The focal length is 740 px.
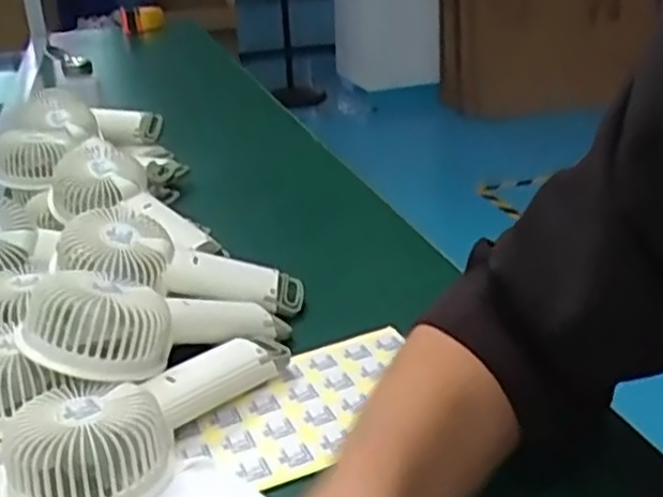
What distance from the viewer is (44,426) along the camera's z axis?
388mm

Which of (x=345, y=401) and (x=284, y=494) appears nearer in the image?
(x=284, y=494)

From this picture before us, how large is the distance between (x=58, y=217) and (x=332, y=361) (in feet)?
1.018

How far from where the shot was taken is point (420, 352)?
1.182 ft

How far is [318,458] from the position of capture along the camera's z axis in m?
0.419

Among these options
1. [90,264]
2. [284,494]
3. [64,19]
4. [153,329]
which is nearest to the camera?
[284,494]

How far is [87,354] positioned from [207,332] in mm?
93

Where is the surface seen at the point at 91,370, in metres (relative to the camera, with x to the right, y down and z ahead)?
(-0.136, 0.069, 0.422)

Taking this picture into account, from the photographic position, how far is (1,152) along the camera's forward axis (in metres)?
0.783

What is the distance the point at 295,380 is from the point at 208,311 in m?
0.077

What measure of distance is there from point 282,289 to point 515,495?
0.894 ft

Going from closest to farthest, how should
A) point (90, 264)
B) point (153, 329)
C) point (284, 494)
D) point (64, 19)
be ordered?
1. point (284, 494)
2. point (153, 329)
3. point (90, 264)
4. point (64, 19)

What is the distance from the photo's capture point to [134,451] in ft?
1.281

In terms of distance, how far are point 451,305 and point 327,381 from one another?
13.3 cm

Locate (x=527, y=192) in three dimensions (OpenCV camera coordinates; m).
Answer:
(0.678, -0.194, 2.567)

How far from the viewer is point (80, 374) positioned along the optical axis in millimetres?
421

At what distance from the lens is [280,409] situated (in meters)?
0.461

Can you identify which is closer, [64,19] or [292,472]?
[292,472]

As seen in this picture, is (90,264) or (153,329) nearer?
(153,329)

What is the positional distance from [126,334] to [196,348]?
0.062 meters

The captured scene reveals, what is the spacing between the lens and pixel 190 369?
1.495ft

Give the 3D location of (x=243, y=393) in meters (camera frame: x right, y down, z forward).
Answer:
(-0.056, 0.092, 0.471)

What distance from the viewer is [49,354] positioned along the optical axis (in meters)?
0.423
